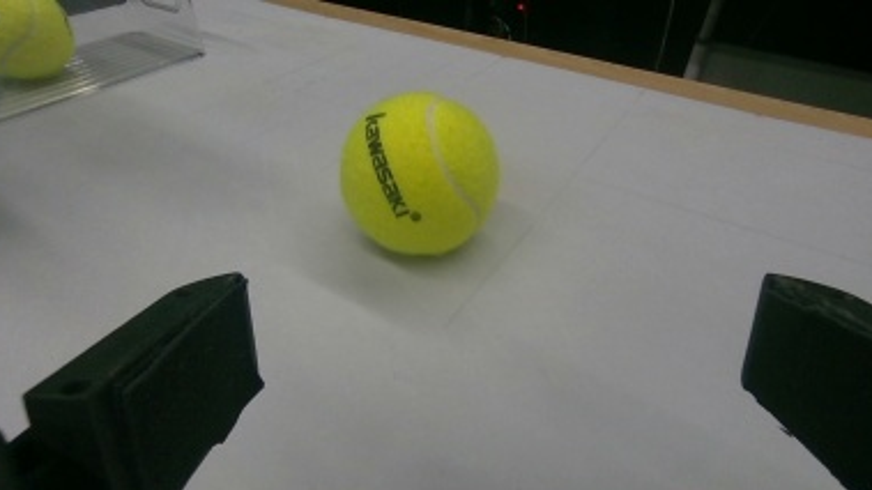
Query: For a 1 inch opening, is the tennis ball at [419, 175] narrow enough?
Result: No
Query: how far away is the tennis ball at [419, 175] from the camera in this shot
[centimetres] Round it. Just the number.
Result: 18
